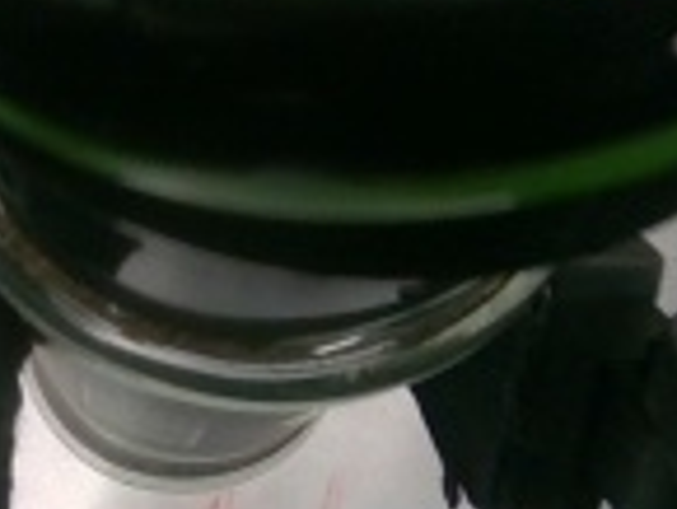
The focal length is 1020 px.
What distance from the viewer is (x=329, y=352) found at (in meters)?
0.082

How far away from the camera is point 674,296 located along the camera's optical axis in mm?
252

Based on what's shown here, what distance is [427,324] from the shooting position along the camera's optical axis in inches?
3.31

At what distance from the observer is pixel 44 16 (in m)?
0.049

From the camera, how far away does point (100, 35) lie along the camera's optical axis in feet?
0.161

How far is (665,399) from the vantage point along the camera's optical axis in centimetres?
8.5

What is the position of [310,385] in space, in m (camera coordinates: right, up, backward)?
(-0.003, -0.011, -0.083)

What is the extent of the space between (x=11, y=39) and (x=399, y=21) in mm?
19

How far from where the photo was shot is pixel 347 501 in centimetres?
21.7

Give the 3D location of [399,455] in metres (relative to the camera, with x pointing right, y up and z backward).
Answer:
(0.012, -0.043, -0.223)

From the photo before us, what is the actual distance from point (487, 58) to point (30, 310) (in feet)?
0.155

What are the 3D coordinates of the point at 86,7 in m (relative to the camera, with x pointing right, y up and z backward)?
(-0.012, 0.012, -0.049)

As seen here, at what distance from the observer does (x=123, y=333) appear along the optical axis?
0.080 metres

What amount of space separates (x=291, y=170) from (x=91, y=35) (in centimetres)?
1.2

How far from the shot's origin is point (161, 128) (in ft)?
0.168
